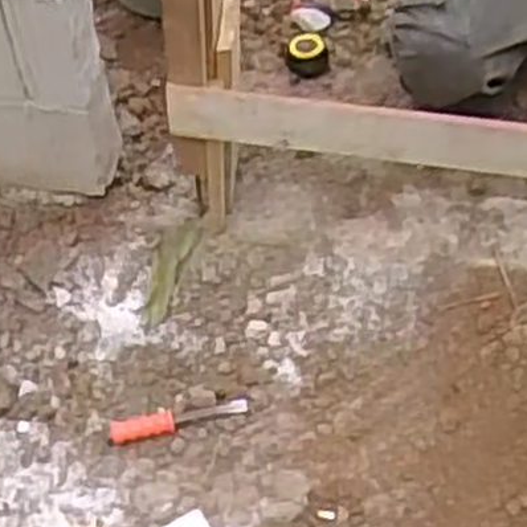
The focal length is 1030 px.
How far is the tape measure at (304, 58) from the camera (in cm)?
166.7
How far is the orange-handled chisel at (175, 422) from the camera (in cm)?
144.8
